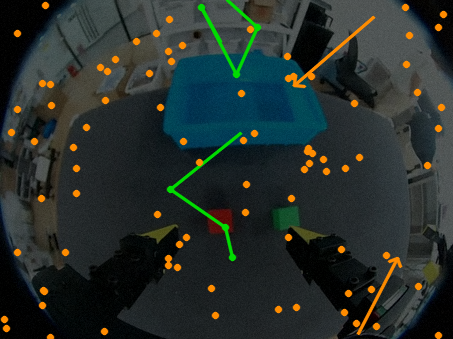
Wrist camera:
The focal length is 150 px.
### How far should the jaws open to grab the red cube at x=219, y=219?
3.2 cm

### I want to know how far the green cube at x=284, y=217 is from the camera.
19.0 cm

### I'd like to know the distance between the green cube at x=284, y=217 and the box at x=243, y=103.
21.2 cm

